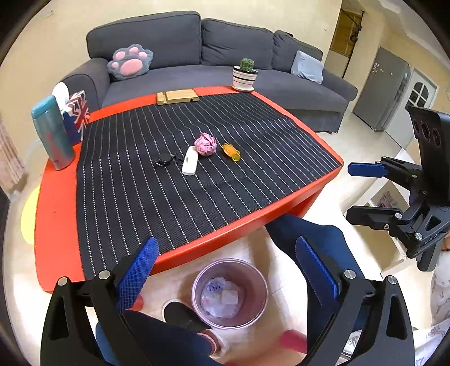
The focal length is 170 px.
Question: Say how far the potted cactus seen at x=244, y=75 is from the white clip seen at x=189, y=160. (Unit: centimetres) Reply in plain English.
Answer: Best guess: 45.0 cm.

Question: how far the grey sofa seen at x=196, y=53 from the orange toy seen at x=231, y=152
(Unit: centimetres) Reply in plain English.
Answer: Around 113.0 cm.

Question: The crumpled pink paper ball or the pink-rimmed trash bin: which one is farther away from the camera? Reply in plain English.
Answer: It would be the pink-rimmed trash bin.

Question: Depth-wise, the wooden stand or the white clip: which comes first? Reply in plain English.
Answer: Pretty sure it's the white clip.

